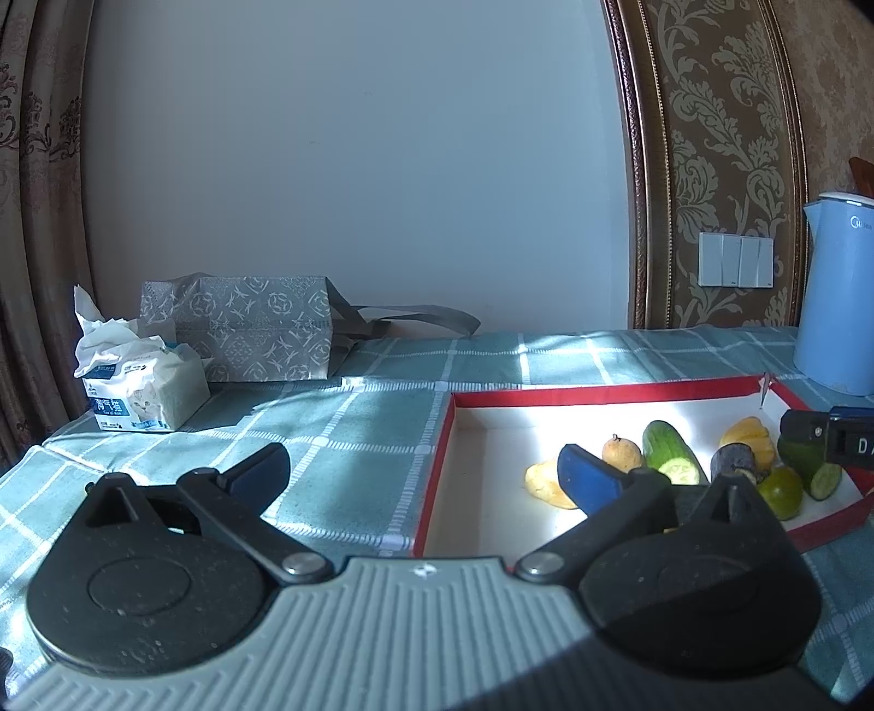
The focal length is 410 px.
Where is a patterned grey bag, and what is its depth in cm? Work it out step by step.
Pixel: (259, 329)
Endpoints: (308, 379), (310, 276)
Size in pixels = sqrt((310 - 308)**2 + (379 - 276)**2) = 103 px
Real size ~ 11.4 cm
Distance = focal length * real size / size in pixels = 410 * 11.4 / 103 = 45.4 cm
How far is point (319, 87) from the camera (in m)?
0.629
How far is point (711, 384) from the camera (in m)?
0.305
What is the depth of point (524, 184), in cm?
62.8
